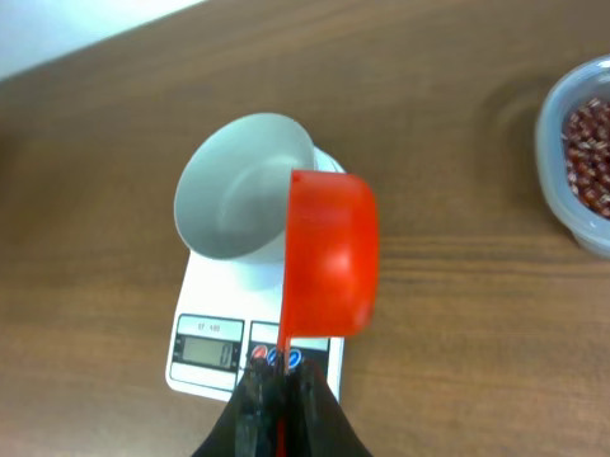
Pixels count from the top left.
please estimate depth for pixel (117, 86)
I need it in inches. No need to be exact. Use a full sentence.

The range from the camera to pixel (117, 86) is 23 in.

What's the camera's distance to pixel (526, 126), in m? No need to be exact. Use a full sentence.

The depth of pixel (526, 126) is 0.32 m.

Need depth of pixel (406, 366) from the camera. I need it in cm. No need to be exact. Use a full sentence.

The distance from the camera to pixel (406, 366) is 29 cm.

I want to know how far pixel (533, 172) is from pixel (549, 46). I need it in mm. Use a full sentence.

The direct distance between pixel (533, 172) and pixel (549, 46) works out to 118 mm.

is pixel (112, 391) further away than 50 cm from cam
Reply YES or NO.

NO

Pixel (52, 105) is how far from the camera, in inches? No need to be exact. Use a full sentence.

From where the picture was taken, pixel (52, 105) is about 26 in away.

